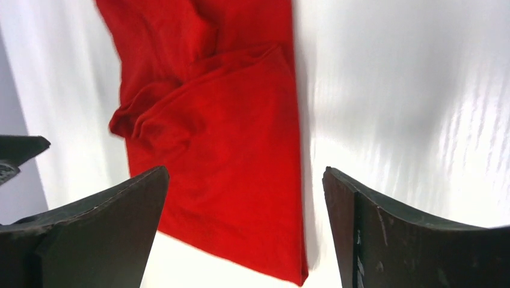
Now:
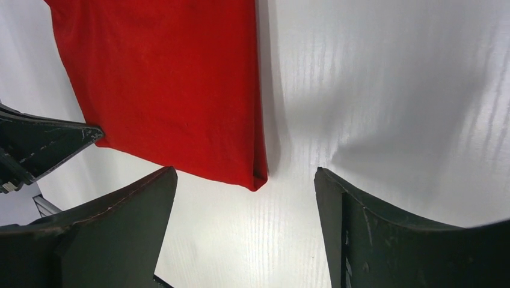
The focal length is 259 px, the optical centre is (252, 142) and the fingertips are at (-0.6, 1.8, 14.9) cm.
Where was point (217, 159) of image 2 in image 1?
[268, 259]
